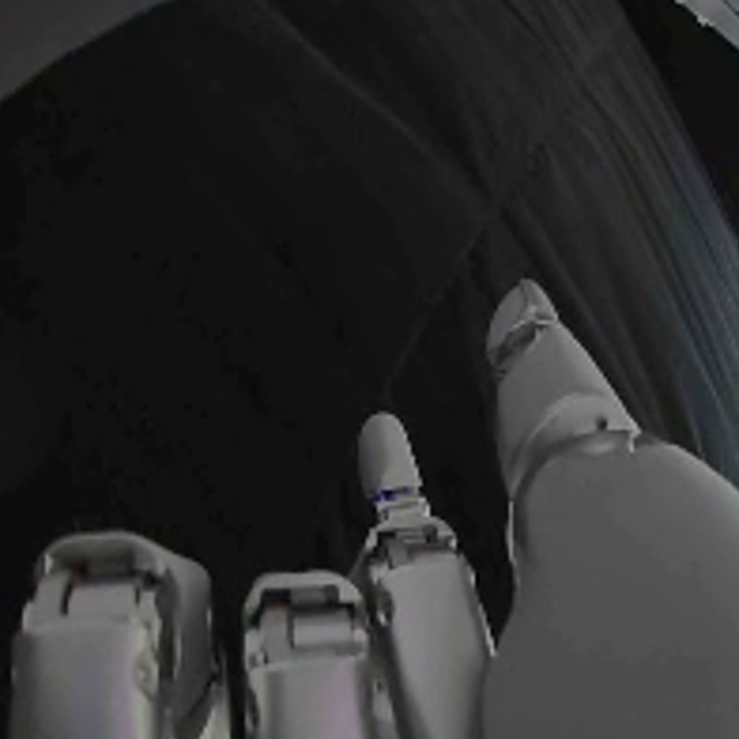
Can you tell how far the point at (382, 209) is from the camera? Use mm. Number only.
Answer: 801
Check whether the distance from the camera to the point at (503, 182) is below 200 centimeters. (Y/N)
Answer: Y
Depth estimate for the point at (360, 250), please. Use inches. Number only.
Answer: 29.6
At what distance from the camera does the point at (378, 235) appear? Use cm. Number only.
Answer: 78.1
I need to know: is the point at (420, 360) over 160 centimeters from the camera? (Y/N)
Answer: N
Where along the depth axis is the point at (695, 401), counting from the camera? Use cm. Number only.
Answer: 132.6
